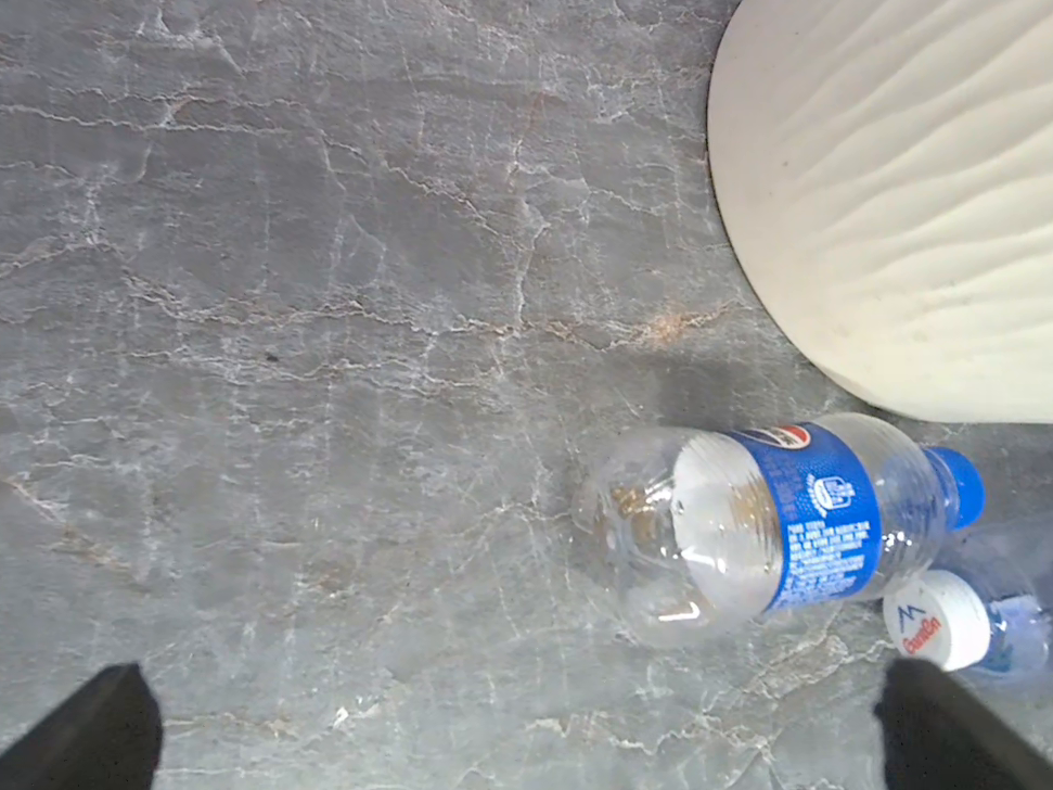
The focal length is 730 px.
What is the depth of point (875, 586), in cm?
24.9
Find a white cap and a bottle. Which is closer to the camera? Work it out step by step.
White cap: pixel (934, 609), depth ≈ 26.8 cm
Bottle: pixel (745, 523), depth ≈ 22.1 cm
Depths: 22.1 < 26.8
Answer: bottle
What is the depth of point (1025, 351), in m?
0.22
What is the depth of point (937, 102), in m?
0.21
